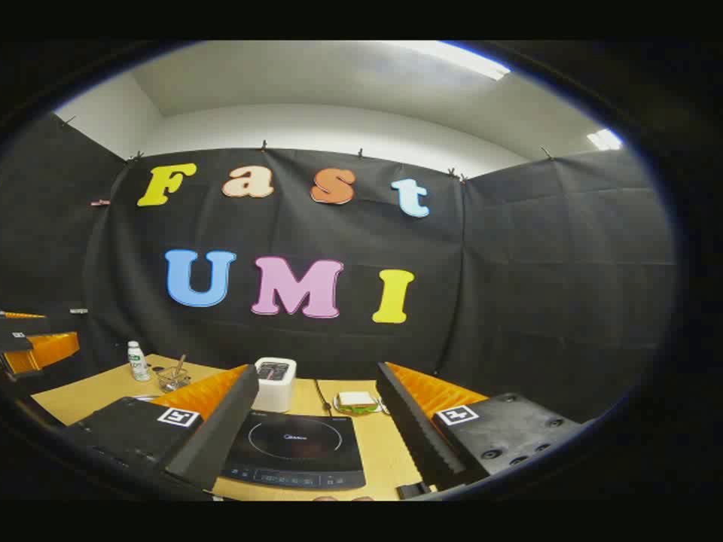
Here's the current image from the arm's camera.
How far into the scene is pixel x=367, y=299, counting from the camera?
Approx. 97.7 cm

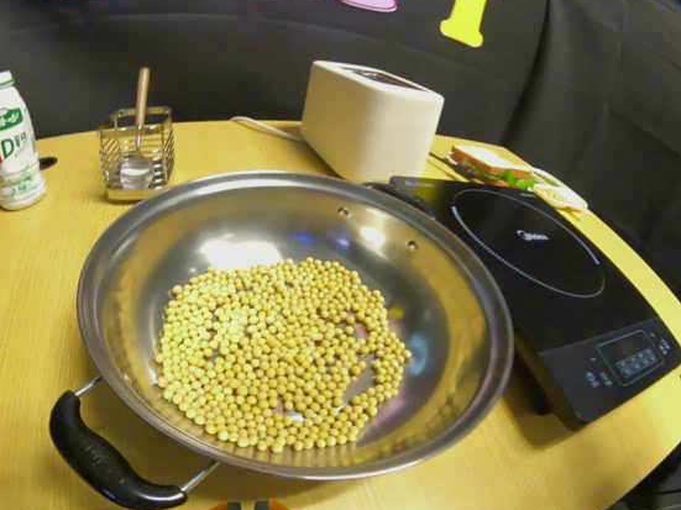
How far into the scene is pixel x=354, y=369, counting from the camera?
Approx. 25.7 cm

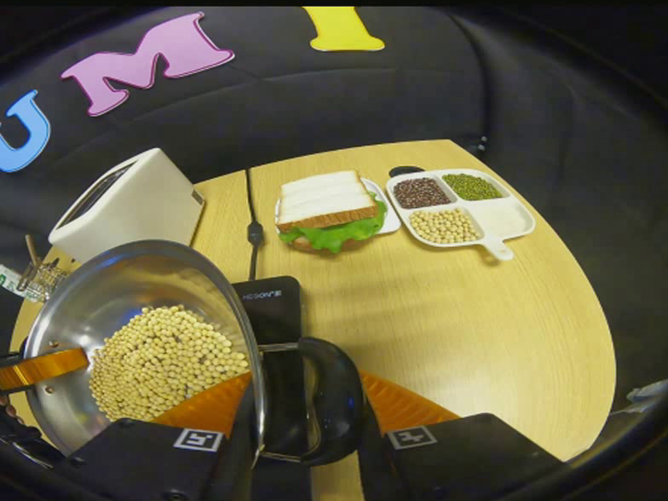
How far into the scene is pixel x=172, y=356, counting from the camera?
Approx. 15.4 cm

